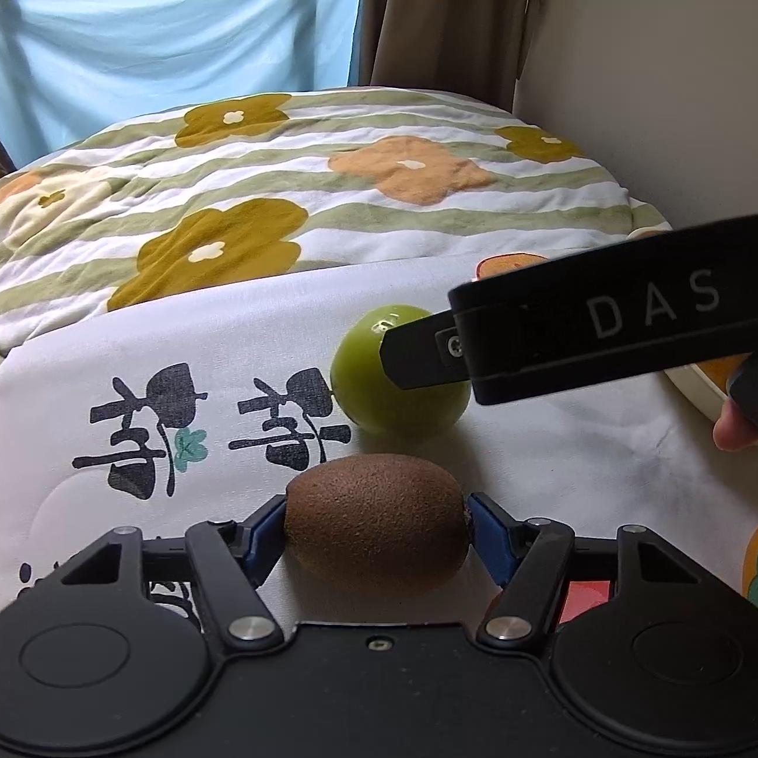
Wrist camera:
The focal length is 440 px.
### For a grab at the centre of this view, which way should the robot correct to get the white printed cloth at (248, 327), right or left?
left

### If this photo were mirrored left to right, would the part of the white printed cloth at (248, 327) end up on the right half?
yes

